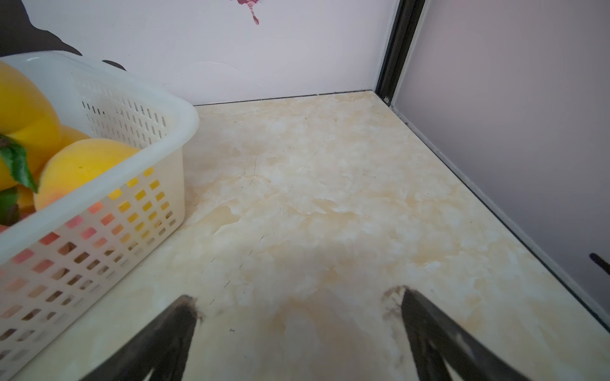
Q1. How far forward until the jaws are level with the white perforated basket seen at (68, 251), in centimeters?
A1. Close to 3.0 cm.

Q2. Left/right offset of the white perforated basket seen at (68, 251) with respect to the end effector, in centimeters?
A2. 13.3 cm to the left to line up with the white perforated basket seen at (68, 251).

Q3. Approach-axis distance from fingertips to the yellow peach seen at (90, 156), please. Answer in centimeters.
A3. Approx. 8.3 cm.

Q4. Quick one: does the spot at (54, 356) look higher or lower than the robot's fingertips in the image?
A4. The spot at (54, 356) is lower in the image.

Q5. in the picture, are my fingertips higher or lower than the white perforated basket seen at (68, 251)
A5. In the picture, the fingertips appear lower than the white perforated basket seen at (68, 251).

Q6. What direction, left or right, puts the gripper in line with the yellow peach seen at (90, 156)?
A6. Left, I think.

